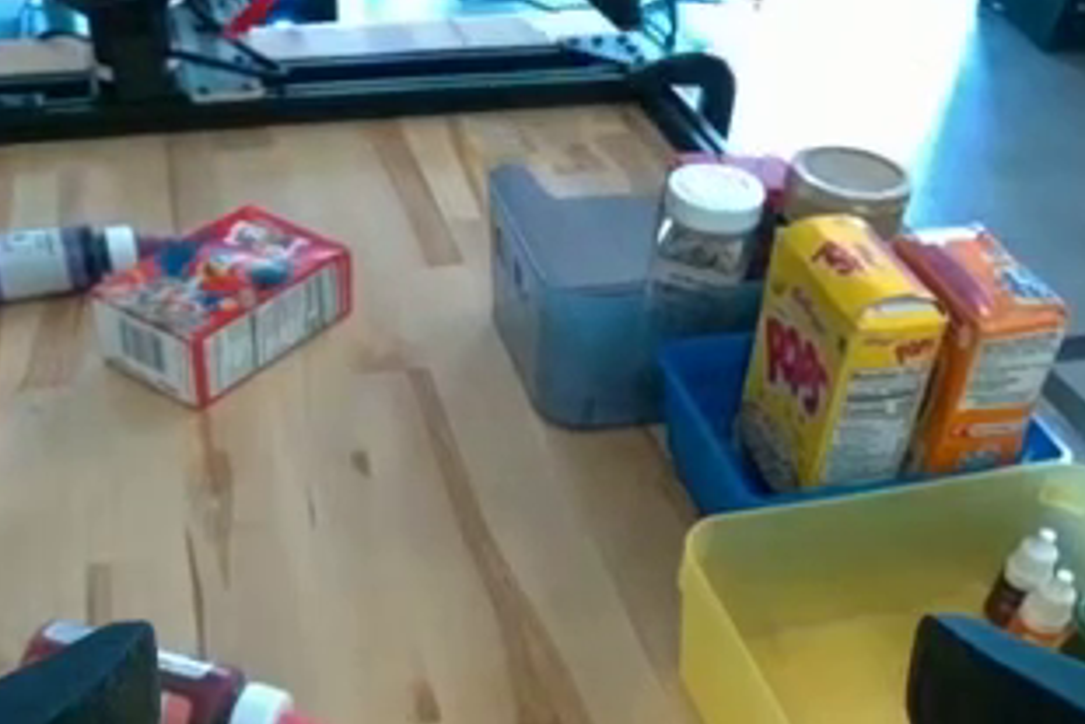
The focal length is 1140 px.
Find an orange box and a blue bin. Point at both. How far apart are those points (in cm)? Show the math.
Orange box: pixel (1002, 306), depth ≈ 42.9 cm
Blue bin: pixel (708, 365), depth ≈ 52.7 cm
Offset across the image ≈ 9.1 cm
Depth offset = 52.7 − 42.9 = 9.8 cm
Straight-line distance = √(offset across the image² + depth offset²) = √(9.1² + 9.8²) = 13.4 cm
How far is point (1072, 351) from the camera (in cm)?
214.1
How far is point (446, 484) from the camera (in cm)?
53.1
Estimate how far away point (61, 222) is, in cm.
68.8
